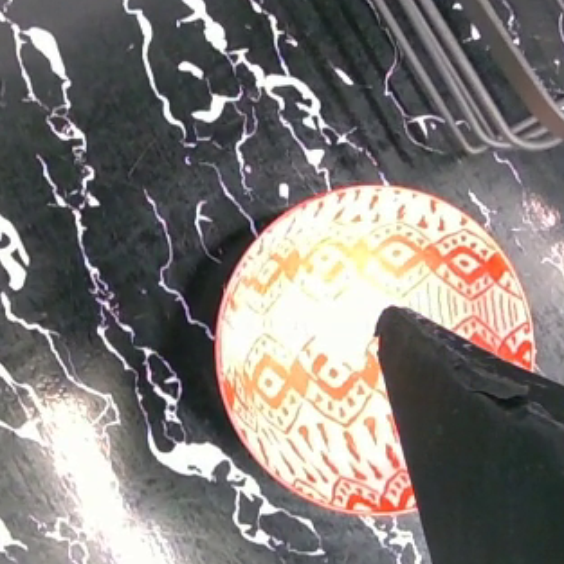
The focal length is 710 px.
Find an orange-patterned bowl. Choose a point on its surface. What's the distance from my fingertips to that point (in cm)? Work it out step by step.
Where the fingertips would meet: pixel (177, 319), depth ≈ 14.9 cm
Orange-patterned bowl: pixel (357, 249), depth ≈ 29.2 cm
Forward = object depth − fingertip depth = 29.2 − 14.9 = 14.3 cm
Right of the fingertips ≈ 7.3 cm
Down from the fingertips ≈ -1.0 cm
Distance = √(forward² + right² + down²) = √(14.3² + 7.3² + (-1.0)²) = 16.1 cm
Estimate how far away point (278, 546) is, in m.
0.30
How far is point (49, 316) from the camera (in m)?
0.30
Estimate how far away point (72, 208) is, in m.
0.31
